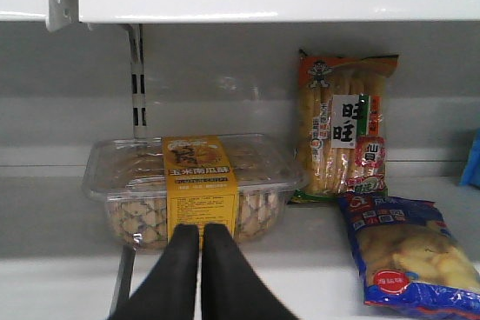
Operator: How far do the fingertips need to slide left or right to match up with the yellow label? In inches, please.
Robot: right by 0.2
Operator: how far left-right is the snack bag @ (x=416, y=272) relative to the hand
In inches, please.
Robot: right by 7.8
Operator: How far must you still advance to be level with the yellow label? In inches, please. Digits only.
Robot: 11.3
Operator: How far to go forward till I'm level with the snack bag @ (x=416, y=272)? In inches, please. Digits only.
Robot: 8.7
Operator: How far is the snack bag @ (x=416, y=272) displaced vertically from the end effector's aim, in the end effector frame? In inches, please.
Robot: down by 6.9
